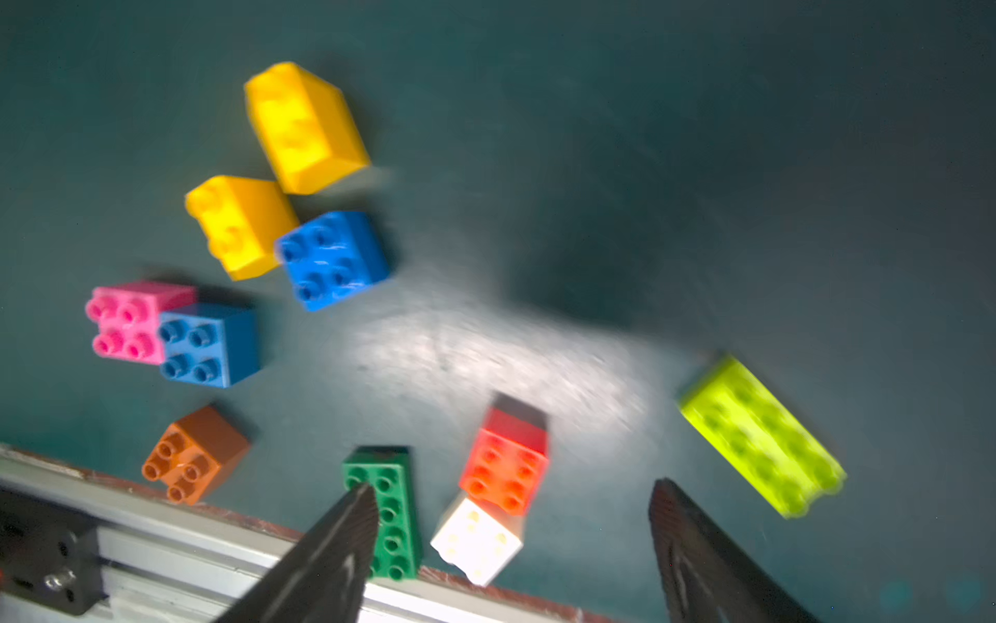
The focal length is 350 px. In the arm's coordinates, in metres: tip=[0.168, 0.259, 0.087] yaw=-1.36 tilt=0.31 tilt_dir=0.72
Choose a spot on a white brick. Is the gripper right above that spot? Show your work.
White brick: pixel (478, 541)
Spot straight below the gripper: (527, 388)
Gap right in the image ≈ -0.021 m
Gap up in the image ≈ -0.067 m
Image right, in the arm's axes = (cos(yaw), sin(yaw)) = (cos(-1.36), sin(-1.36)) = (0.209, -0.978)
Image up, in the arm's axes = (-sin(yaw), cos(yaw)) = (0.978, 0.209)
Move = gap right × image right + gap up × image up = -0.021 × (0.209, -0.978) + (-0.067) × (0.978, 0.209) = (-0.070, 0.007) m
Goal = tip + move = (0.168, 0.259) + (-0.070, 0.007) = (0.098, 0.266) m
Length of the move = √((-0.070)² + 0.007²) = 0.070 m
Lined up (within 0.02 m)? 0.070 ≥ 0.02, so no
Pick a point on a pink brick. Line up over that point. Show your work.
Pink brick: pixel (125, 320)
Spot straight below the gripper: (527, 388)
Gap right in the image ≈ -0.189 m
Gap up in the image ≈ 0.029 m
Image right, in the arm's axes = (cos(yaw), sin(yaw)) = (cos(-1.36), sin(-1.36)) = (0.209, -0.978)
Image up, in the arm's axes = (-sin(yaw), cos(yaw)) = (0.978, 0.209)
Move = gap right × image right + gap up × image up = -0.189 × (0.209, -0.978) + 0.029 × (0.978, 0.209) = (-0.011, 0.191) m
Goal = tip + move = (0.168, 0.259) + (-0.011, 0.191) = (0.157, 0.450) m
Length of the move = √((-0.011)² + 0.191²) = 0.191 m
Lined up before moving (within 0.02 m)? 0.191 ≥ 0.02, so no
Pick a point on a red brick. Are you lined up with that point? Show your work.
Red brick: pixel (507, 465)
Spot straight below the gripper: (527, 388)
Gap right in the image ≈ -0.008 m
Gap up in the image ≈ -0.027 m
Image right, in the arm's axes = (cos(yaw), sin(yaw)) = (cos(-1.36), sin(-1.36)) = (0.209, -0.978)
Image up, in the arm's axes = (-sin(yaw), cos(yaw)) = (0.978, 0.209)
Move = gap right × image right + gap up × image up = -0.008 × (0.209, -0.978) + (-0.027) × (0.978, 0.209) = (-0.028, 0.002) m
Goal = tip + move = (0.168, 0.259) + (-0.028, 0.002) = (0.140, 0.261) m
Length of the move = √((-0.028)² + 0.002²) = 0.028 m
Lined up (within 0.02 m)? 0.028 ≥ 0.02, so no
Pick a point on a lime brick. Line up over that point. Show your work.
Lime brick: pixel (761, 437)
Spot straight below the gripper: (527, 388)
Gap right in the image ≈ 0.100 m
Gap up in the image ≈ -0.010 m
Image right, in the arm's axes = (cos(yaw), sin(yaw)) = (cos(-1.36), sin(-1.36)) = (0.209, -0.978)
Image up, in the arm's axes = (-sin(yaw), cos(yaw)) = (0.978, 0.209)
Move = gap right × image right + gap up × image up = 0.100 × (0.209, -0.978) + (-0.010) × (0.978, 0.209) = (0.011, -0.100) m
Goal = tip + move = (0.168, 0.259) + (0.011, -0.100) = (0.179, 0.159) m
Length of the move = √(0.011² + (-0.100)²) = 0.101 m
Lined up before moving (within 0.02 m)? 0.101 ≥ 0.02, so no
